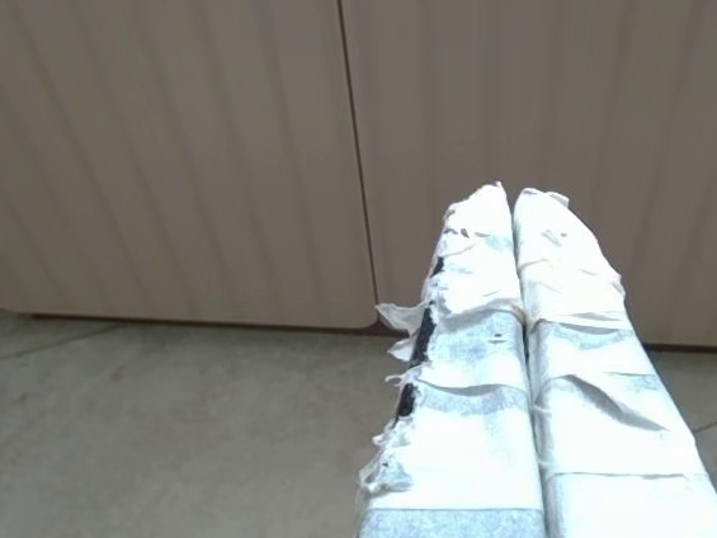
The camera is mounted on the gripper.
* **depth at point x=381, y=71:** 623 mm
* **closer to camera (point x=407, y=109 vs point x=227, y=381):** point x=407, y=109
* **camera range to point x=251, y=269:** 834 mm
* **point x=94, y=324 z distance from camera:** 990 mm
* **point x=227, y=381 / point x=94, y=324 distance:** 187 mm
* **camera range to point x=28, y=500:** 848 mm
* **camera-to-point x=126, y=503 distance:** 836 mm
